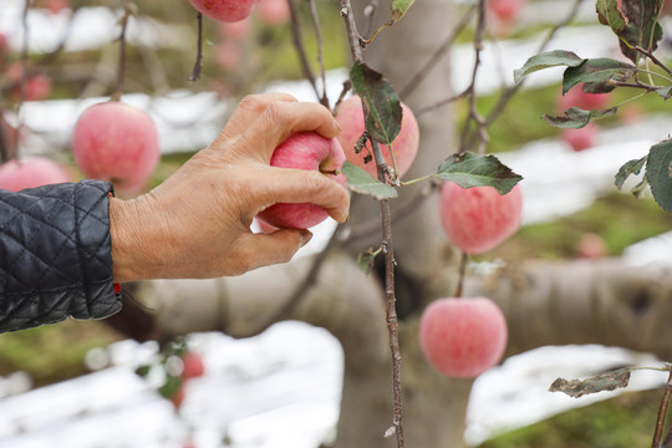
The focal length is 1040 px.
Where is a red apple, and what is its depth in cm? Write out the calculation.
Pixel: (304, 159)
Edges: (285, 228), (319, 135)
Size in the image = sqrt((319 - 285)^2 + (228 - 135)^2) = 99 px
True size: about 7.5 cm
Distance from the camera = focal length * true size / size in the image = 1040 * 7.5 / 99 = 78.8 cm
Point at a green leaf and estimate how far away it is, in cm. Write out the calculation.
Pixel: (478, 172)
Edges: (439, 166), (520, 179)
Size in the image = sqrt((520 - 439)^2 + (179 - 166)^2) = 82 px
True size: about 5.8 cm
Distance from the camera = focal length * true size / size in the image = 1040 * 5.8 / 82 = 73.6 cm
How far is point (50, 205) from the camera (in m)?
0.818
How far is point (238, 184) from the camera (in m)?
0.749
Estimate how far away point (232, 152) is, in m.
0.772
